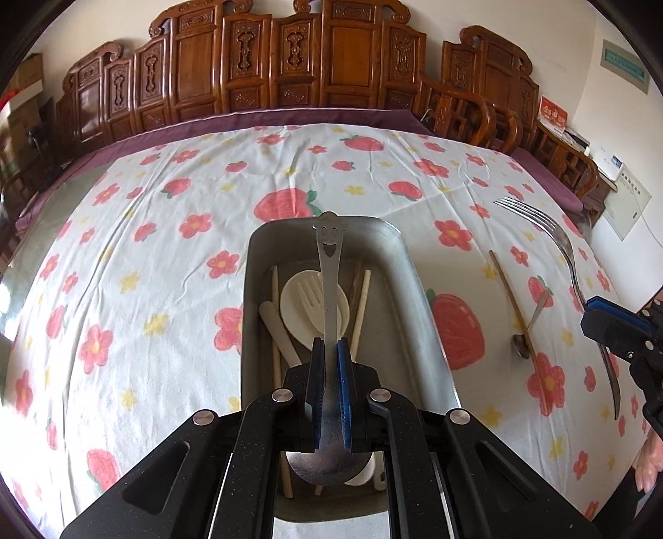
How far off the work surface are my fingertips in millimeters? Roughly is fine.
The drop is 65 millimetres.
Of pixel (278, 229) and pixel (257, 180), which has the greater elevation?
Pixel (278, 229) is higher.
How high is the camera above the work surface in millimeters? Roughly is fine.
The camera is at 191 millimetres.
